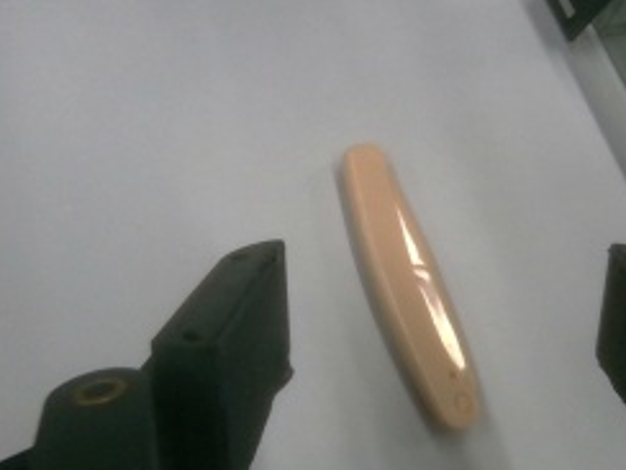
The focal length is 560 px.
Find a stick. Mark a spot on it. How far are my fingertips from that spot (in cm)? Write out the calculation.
Where the fingertips would meet: pixel (438, 274), depth ≈ 11.2 cm
Stick: pixel (409, 281), depth ≈ 14.4 cm
Forward = object depth − fingertip depth = 14.4 − 11.2 = 3.2 cm
Right of the fingertips ≈ -0.5 cm
Down from the fingertips ≈ 0.4 cm
Straight-line distance = √(forward² + right² + down²) = √(3.2² + (-0.5)² + 0.4²) = 3.3 cm
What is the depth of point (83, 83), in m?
0.164
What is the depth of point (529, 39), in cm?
18.9
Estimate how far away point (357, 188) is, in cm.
15.3
